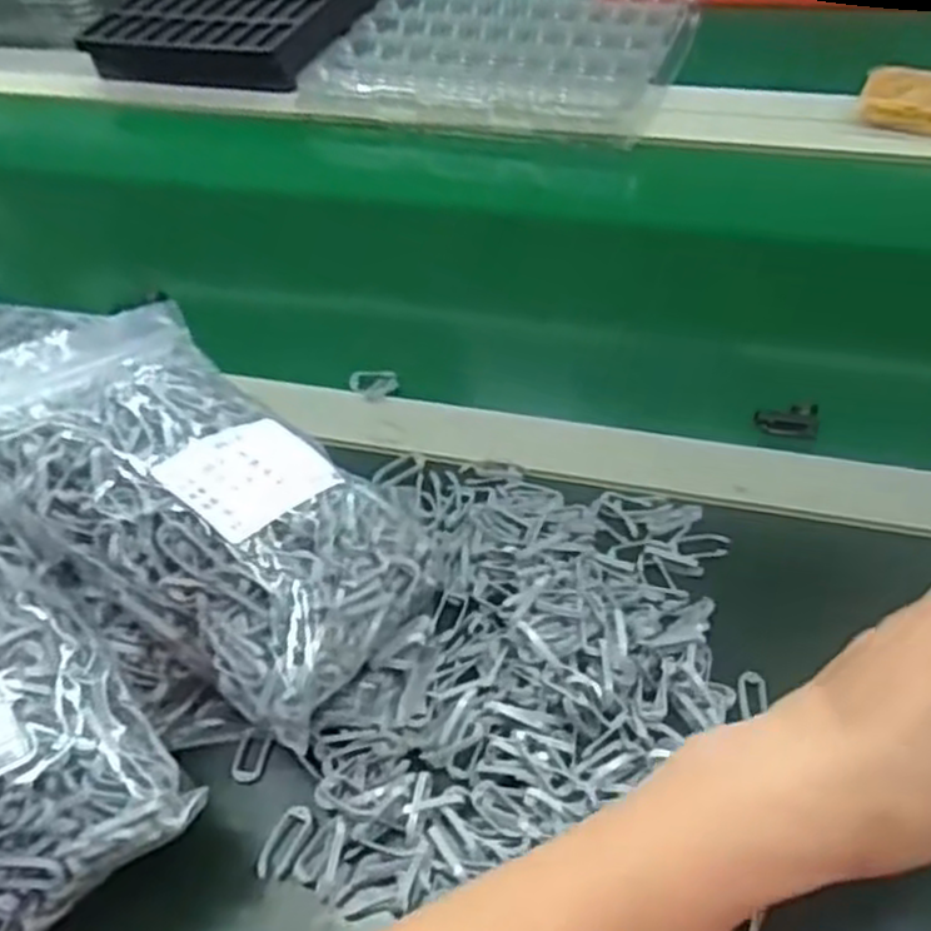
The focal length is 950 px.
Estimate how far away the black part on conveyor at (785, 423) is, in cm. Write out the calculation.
Opposite edges: (752, 421), (819, 421)
Actual span: about 3.8 cm
Apparent span = 819 - 752 = 67 px
Distance from the camera = focal length * actual span / apparent span = 950 * 3.8 / 67 = 53.9 cm
